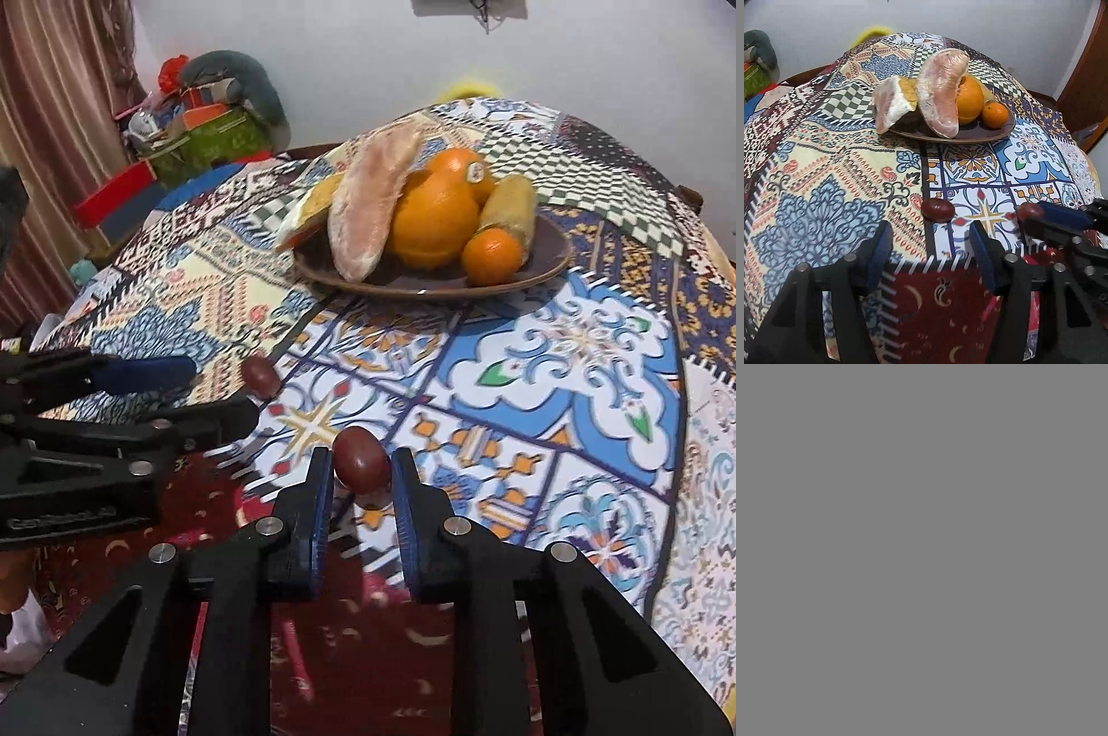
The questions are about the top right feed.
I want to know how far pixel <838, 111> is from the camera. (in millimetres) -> The depth is 200 mm.
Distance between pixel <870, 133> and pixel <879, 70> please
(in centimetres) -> My estimate is 23.0 cm.
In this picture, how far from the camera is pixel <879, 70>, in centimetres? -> Roughly 30.9 cm.
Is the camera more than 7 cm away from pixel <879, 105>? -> Yes
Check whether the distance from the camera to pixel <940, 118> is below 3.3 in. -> No
